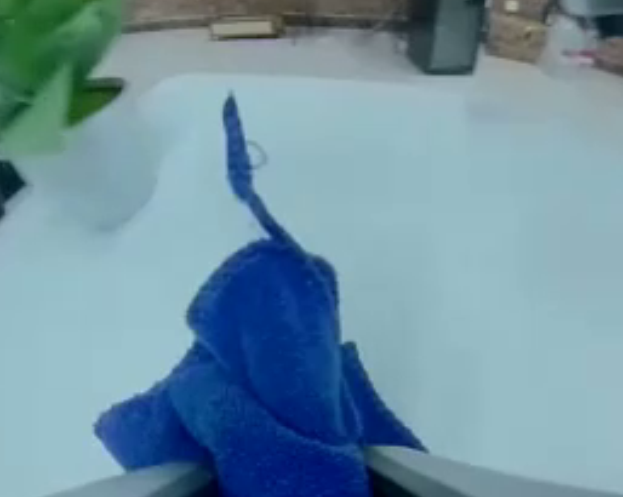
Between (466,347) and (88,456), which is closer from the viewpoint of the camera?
(88,456)

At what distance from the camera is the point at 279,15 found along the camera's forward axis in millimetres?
3185

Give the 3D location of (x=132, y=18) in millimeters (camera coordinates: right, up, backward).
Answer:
(-2039, 2725, -3579)

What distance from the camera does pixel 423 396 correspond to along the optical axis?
0.157 meters

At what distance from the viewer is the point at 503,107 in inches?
14.45

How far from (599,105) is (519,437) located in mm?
2955

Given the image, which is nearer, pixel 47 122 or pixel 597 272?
pixel 47 122

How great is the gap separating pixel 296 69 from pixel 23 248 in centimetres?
273.7

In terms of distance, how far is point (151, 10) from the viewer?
3484 millimetres

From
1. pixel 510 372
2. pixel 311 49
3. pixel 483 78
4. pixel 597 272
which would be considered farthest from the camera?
pixel 311 49

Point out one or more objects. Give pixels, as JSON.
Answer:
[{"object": "crumpled blue terry cloth", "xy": [270, 423]}]

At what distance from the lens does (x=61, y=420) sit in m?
0.144

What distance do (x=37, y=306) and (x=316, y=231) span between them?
0.186 meters

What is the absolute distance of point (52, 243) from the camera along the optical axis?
23.1 cm

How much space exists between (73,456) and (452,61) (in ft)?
9.156

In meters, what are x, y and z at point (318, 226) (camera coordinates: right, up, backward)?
(0.005, 0.014, -0.237)

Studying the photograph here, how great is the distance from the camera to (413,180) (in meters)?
0.272

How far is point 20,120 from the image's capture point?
6.11 inches
